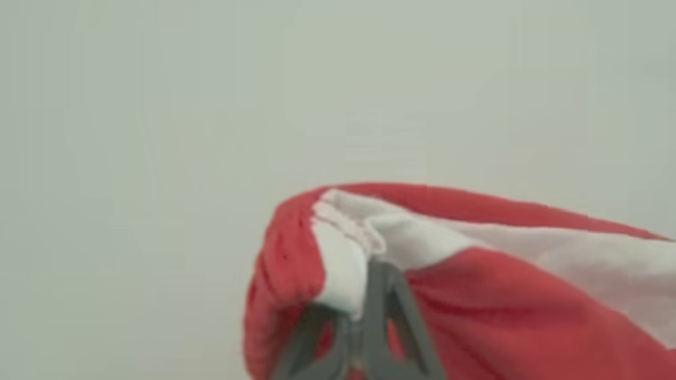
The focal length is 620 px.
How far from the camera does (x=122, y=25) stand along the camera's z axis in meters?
0.276

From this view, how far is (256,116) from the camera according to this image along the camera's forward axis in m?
0.305

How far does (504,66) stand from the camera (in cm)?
40.6

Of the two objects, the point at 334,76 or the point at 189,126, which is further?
the point at 334,76

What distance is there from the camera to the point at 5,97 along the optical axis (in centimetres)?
24.7

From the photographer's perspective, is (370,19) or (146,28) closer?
(146,28)

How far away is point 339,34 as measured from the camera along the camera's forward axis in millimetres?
344

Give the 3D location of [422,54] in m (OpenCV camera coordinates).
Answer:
(0.050, -0.079, 0.373)

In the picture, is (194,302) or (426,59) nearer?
(194,302)

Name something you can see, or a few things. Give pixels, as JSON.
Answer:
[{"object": "white band", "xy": [672, 272]}]

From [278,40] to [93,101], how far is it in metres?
0.100

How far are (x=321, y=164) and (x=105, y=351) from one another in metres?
0.138

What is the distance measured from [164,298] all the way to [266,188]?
0.072m

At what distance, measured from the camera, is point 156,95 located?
28.0 cm

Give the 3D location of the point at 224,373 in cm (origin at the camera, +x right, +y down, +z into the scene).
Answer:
(-5.7, 9.2, 29.8)

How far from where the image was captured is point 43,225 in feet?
0.837

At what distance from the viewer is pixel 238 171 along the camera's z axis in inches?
11.70

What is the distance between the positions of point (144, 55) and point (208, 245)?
0.090 metres
